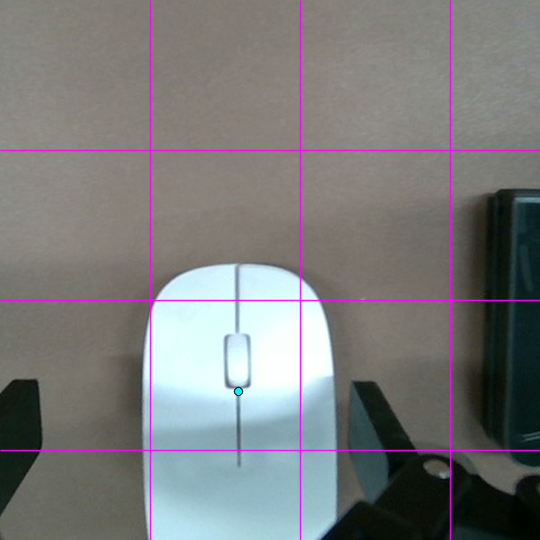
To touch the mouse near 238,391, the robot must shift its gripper 1.3 cm right, 1.3 cm up and 1.0 cm back.
